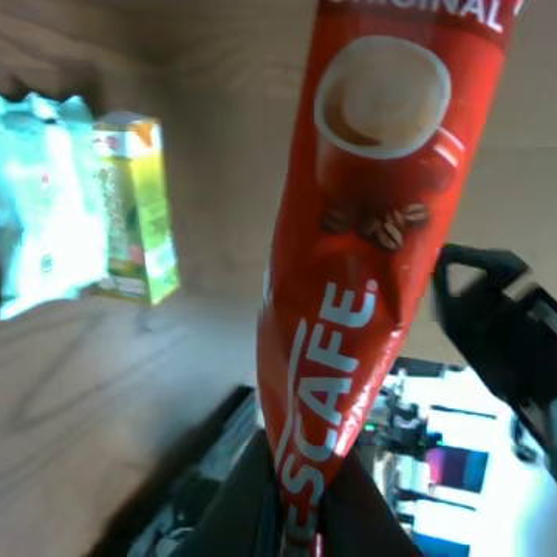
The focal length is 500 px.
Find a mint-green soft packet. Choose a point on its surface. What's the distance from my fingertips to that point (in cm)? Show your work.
Where the fingertips would meet: at (286, 457), depth ≈ 9.5 cm
Mint-green soft packet: at (42, 163), depth ≈ 29.4 cm
Forward = object depth - fingertip depth = 29.4 - 9.5 = 19.9 cm
Right of the fingertips ≈ -14.6 cm
Down from the fingertips ≈ -10.2 cm
Straight-line distance = sqrt(forward^2 + right^2 + down^2) = sqrt(19.9^2 + (-14.6)^2 + (-10.2)^2) = 26.7 cm
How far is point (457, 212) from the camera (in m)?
0.864
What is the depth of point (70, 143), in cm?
30.9
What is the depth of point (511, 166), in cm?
82.0
